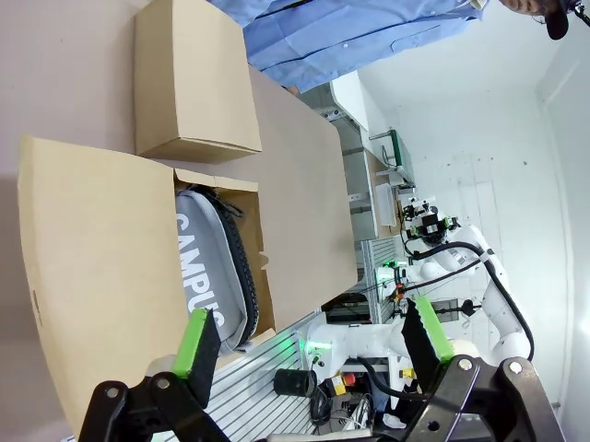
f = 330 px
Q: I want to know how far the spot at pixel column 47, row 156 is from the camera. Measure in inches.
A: 7.6
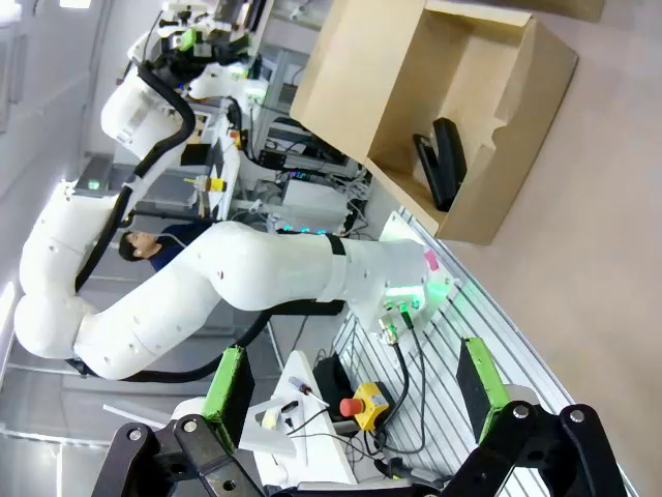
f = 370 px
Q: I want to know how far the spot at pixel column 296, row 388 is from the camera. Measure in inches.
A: 36.2
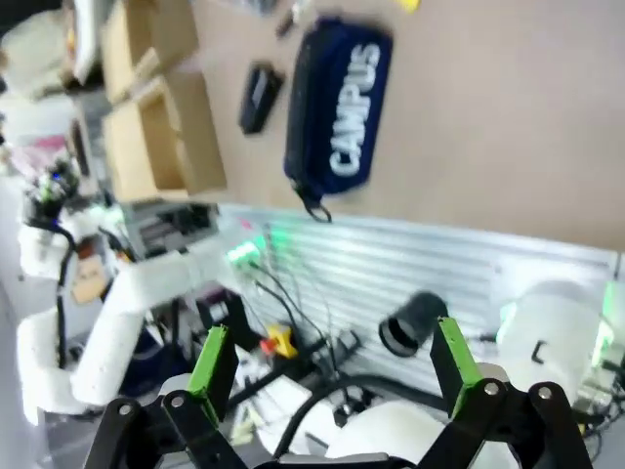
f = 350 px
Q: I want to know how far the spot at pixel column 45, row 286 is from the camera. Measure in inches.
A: 174.0
